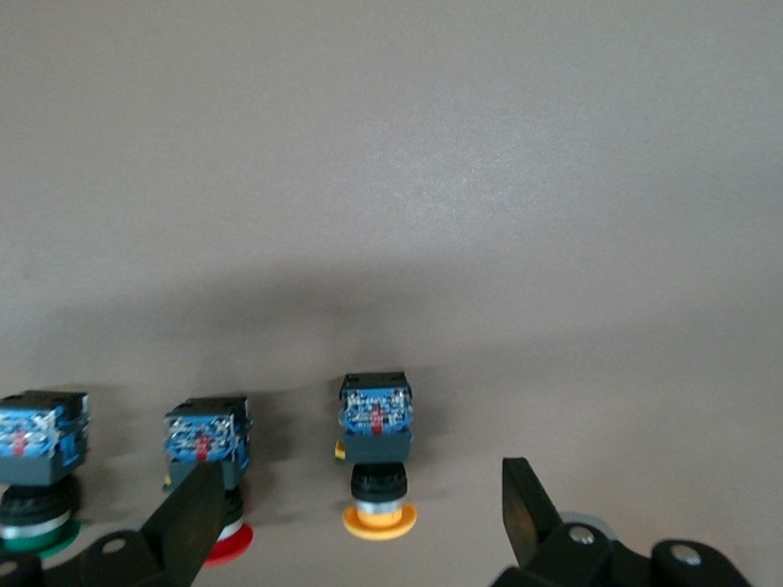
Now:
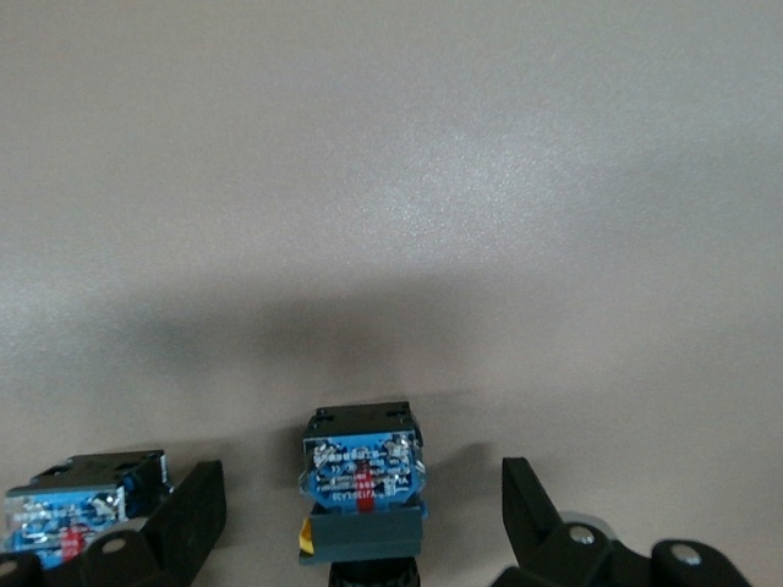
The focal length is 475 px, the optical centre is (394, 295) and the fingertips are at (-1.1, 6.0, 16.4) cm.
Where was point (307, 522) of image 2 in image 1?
[341, 441]
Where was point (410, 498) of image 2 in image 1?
[403, 427]
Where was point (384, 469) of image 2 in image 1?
[388, 410]
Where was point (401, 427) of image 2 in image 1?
[400, 386]
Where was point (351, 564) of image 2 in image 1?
[366, 465]
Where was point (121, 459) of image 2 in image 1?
[223, 401]
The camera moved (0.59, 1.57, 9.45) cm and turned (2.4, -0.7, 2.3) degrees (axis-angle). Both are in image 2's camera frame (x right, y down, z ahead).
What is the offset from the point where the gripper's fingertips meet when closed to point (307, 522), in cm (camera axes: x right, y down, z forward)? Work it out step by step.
In image 1: (341, 441)
Lens distortion: small
Corrected for the turn = (341, 441) rotated by (-2.4, 0.7, -2.3) degrees = (353, 465)
Disparity in y = 465 - 522 = -57 px
Pixels from centre = 465 - 295 = 170 px
Depth = (focal length * move down - pixels from centre * move ahead) / disparity = (475 * 1.57 - 170 * 9.45) / (-57) = (745.75 - 1606.5) / (-57) = -860.75 / (-57) = 15.1 cm
Right of the camera = (x - centre x) * depth / focal length = (307 - 394) * 15.1 / 475 = -2.8 cm
Down from the camera = (y - centre y) * depth / focal length = (522 - 295) * 15.1 / 475 = 7.2 cm
Offset = (right, down, depth) - fingertips = (-2.8, 7.2, 15.1) - (-1.1, 6.0, 16.4) = (-1.7, 1.2, -1.3) cm
Would the fingertips close on that exact spot? maybe
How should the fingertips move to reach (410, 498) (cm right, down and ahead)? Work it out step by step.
In image 1: (403, 427)
Lens distortion: small
Corrected for the turn = (403, 427) rotated by (-2.4, 0.7, -2.3) degrees = (415, 448)
Disparity in y = 448 - 498 = -50 px
Pixels from centre = 448 - 295 = 153 px
Depth = (focal length * move down - pixels from centre * move ahead) / disparity = (475 * 1.57 - 153 * 9.45) / (-50) = (745.75 - 1445.85) / (-50) = -700.1 / (-50) = 14.0 cm
Right of the camera = (x - centre x) * depth / focal length = (410 - 394) * 14.0 / 475 = 0.5 cm
Down from the camera = (y - centre y) * depth / focal length = (498 - 295) * 14.0 / 475 = 6.0 cm
Offset = (right, down, depth) - fingertips = (0.5, 6.0, 14.0) - (-1.1, 6.0, 16.4) = (1.6, 0.0, -2.4) cm
Would the fingertips close on that exact spot? yes
